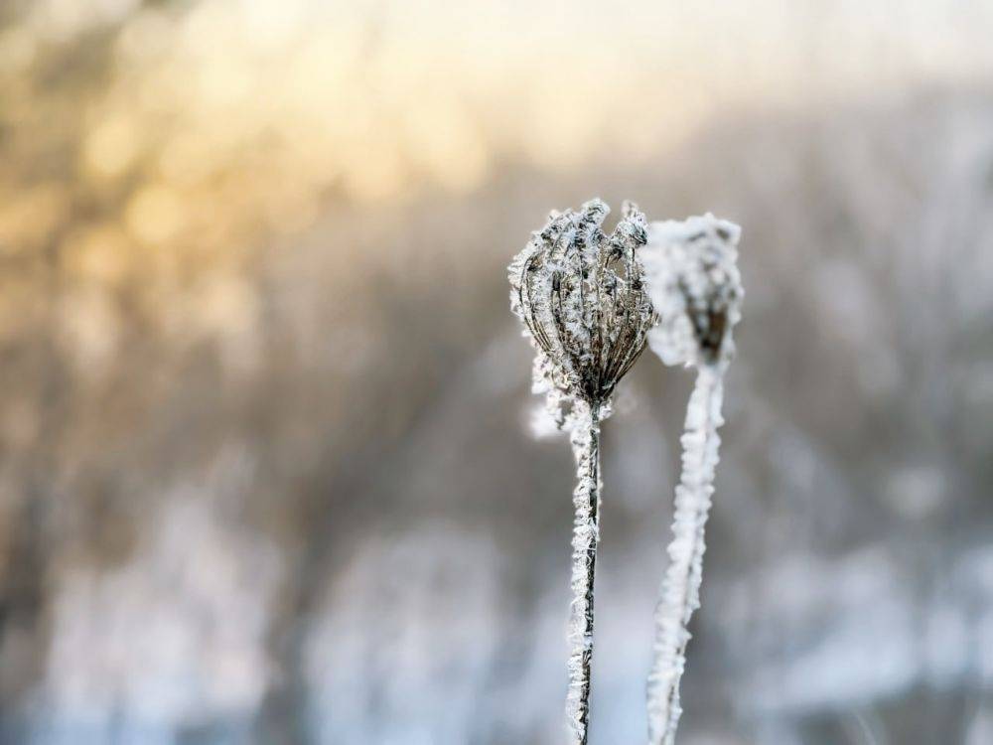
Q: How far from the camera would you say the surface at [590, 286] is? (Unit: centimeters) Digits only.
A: 26.4
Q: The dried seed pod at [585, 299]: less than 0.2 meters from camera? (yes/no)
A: no
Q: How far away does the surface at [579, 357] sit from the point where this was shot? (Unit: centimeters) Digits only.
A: 26.0
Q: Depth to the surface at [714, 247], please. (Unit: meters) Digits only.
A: 0.218
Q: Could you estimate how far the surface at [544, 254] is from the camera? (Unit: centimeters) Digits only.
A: 27.1
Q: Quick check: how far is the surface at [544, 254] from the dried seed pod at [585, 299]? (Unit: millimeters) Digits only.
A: 15
